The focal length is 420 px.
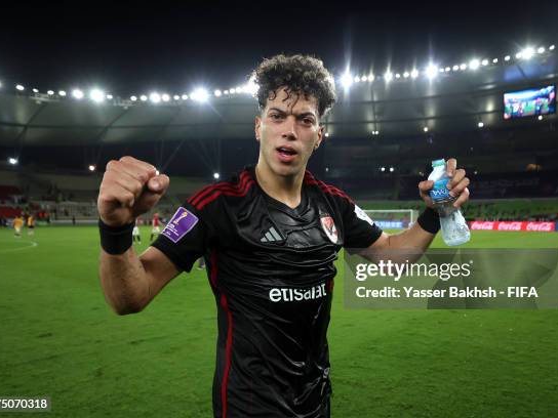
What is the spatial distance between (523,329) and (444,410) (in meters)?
3.35

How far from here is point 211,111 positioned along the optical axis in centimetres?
4450

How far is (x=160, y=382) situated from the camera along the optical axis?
4.18 m

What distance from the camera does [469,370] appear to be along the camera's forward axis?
4487mm

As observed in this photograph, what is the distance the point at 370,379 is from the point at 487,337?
2455 millimetres

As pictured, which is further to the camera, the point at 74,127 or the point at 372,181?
the point at 372,181

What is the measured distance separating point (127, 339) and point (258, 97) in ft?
15.0

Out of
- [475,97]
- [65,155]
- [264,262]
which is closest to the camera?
[264,262]

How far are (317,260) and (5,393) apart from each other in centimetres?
367

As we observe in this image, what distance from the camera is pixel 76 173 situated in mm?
48414

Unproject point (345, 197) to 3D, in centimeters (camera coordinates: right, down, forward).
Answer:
(40, -7, 247)

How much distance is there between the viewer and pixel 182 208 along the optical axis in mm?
1864

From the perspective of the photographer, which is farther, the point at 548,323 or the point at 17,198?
the point at 17,198

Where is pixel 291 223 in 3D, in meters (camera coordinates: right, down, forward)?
(0.06, 0.07, 1.96)

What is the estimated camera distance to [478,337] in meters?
5.71

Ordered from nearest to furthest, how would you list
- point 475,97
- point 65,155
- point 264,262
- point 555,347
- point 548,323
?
point 264,262, point 555,347, point 548,323, point 475,97, point 65,155

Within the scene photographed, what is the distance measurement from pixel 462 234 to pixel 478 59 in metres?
34.4

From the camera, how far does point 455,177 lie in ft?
6.90

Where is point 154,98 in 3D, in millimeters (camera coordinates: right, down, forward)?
(-11586, -10264, 38895)

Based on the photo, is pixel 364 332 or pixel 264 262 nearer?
pixel 264 262

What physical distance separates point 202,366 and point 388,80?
36697mm

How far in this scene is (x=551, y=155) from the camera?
1768 inches

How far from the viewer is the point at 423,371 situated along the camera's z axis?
445cm
